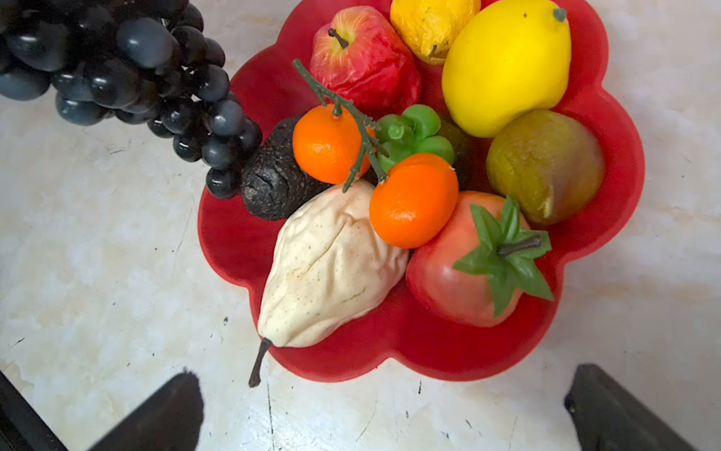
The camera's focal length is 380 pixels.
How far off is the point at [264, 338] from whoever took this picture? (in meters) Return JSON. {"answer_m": 0.201}
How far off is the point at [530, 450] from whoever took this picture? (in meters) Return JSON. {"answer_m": 0.201}
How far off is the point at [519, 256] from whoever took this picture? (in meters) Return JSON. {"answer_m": 0.165}
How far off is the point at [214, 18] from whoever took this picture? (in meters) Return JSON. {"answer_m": 0.382}
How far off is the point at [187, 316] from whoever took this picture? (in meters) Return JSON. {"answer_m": 0.297}
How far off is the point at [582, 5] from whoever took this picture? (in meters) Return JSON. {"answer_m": 0.193}
